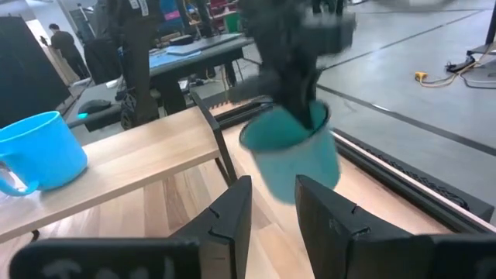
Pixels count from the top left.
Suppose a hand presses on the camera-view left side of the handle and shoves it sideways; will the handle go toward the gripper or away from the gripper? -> toward the gripper
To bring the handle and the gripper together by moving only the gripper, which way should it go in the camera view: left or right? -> left
